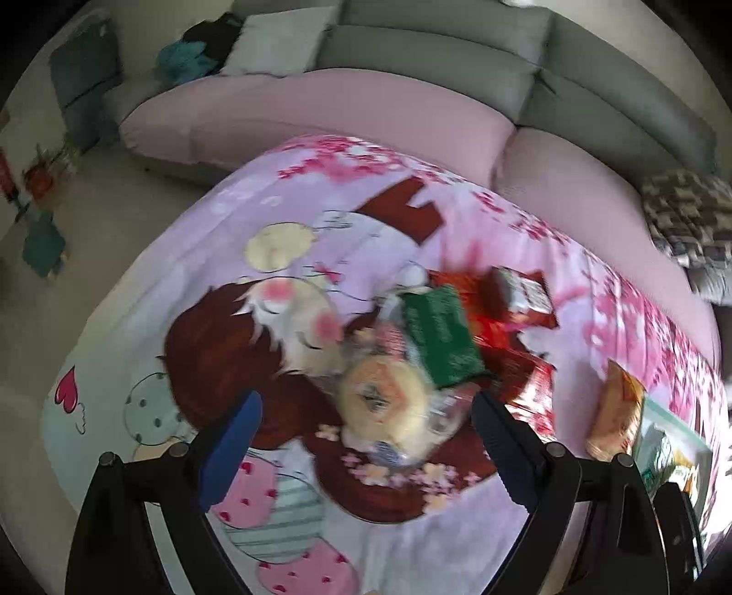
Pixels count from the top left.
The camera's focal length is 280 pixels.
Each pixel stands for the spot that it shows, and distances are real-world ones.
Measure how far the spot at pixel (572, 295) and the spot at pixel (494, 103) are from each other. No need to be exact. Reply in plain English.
76 centimetres or so.
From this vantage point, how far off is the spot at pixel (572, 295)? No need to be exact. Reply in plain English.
25 centimetres.
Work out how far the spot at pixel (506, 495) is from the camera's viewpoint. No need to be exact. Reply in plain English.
Depth: 16 centimetres.
